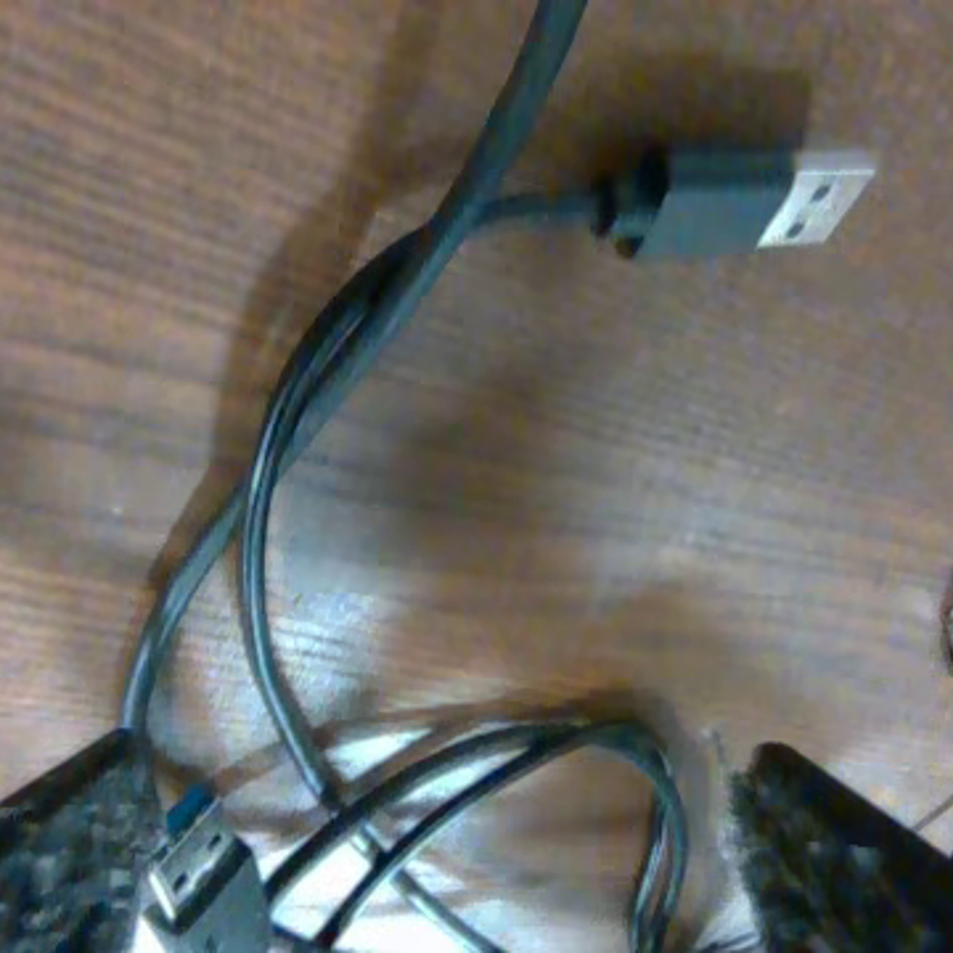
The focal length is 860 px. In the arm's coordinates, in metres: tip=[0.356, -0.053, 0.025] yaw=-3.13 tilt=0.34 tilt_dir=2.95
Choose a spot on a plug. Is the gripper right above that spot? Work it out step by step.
Plug: at (713, 199)
Where the gripper would land: (375, 589)
Gap right in the image ≈ 0.041 m
Gap up in the image ≈ 0.055 m
Image right, in the arm's axes = (cos(yaw), sin(yaw)) = (cos(-3.13), sin(-3.13)) = (-1.000, -0.012)
Image up, in the arm's axes = (-sin(yaw), cos(yaw)) = (0.012, -1.000)
Move = gap right × image right + gap up × image up = 0.041 × (-1.000, -0.012) + 0.055 × (0.012, -1.000) = (-0.040, -0.055) m
New position = tip + move = (0.356, -0.053) + (-0.040, -0.055) = (0.316, -0.108) m
Length of the move = √((-0.040)² + (-0.055)²) = 0.068 m
Lined up (within 0.02 m)? 0.068 ≥ 0.02, so no
